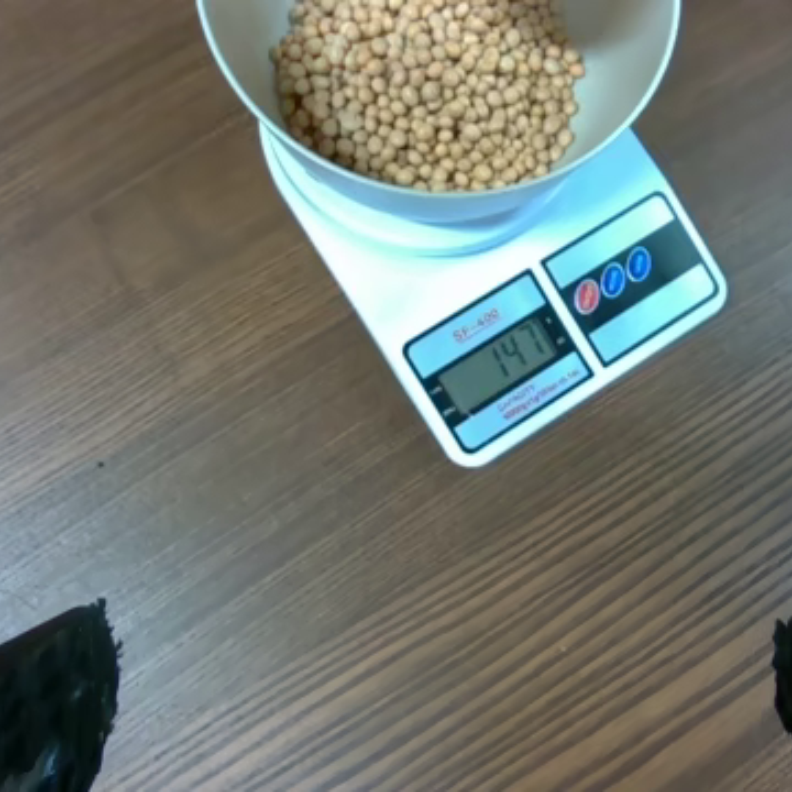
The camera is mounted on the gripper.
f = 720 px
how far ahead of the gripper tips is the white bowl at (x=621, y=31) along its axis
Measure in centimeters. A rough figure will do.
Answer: 24
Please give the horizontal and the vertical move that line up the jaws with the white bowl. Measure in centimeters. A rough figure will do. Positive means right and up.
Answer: 6, 8
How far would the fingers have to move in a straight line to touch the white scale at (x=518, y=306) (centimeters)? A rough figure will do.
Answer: 23
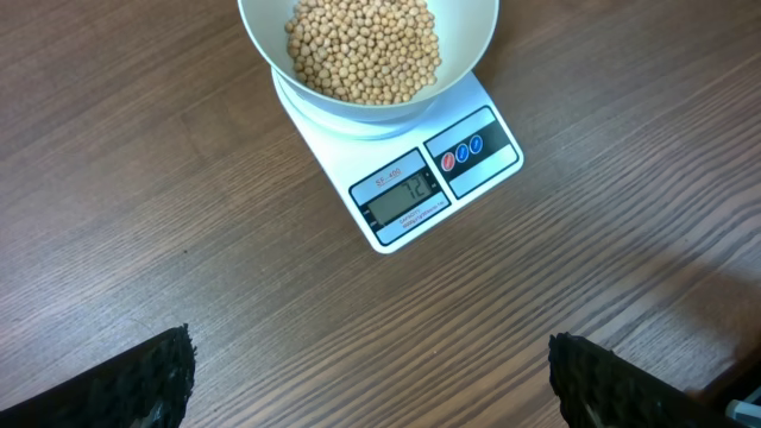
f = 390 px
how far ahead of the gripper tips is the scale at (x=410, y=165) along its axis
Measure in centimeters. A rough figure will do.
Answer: 23
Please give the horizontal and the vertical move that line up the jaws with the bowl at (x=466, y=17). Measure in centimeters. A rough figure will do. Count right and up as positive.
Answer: 6, 8
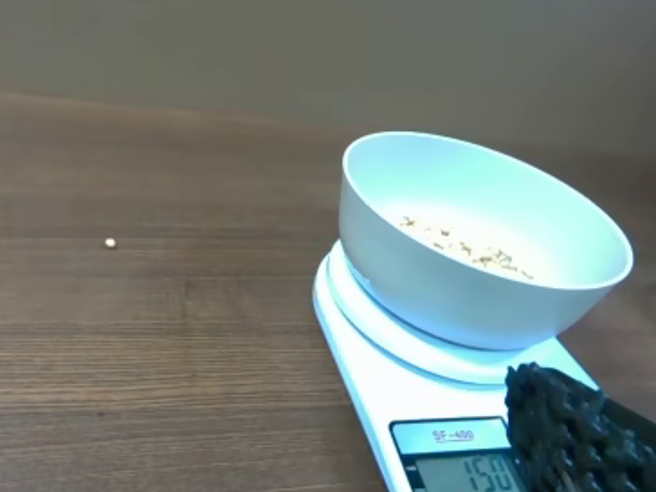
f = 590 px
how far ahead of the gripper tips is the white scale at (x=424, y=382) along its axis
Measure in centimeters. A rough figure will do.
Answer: 16
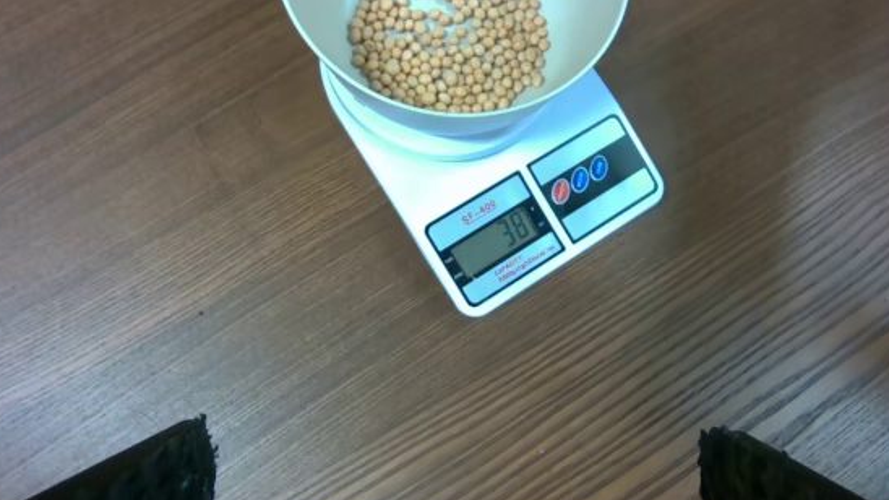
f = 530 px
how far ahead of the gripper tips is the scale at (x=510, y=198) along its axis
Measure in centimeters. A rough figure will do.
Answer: 23
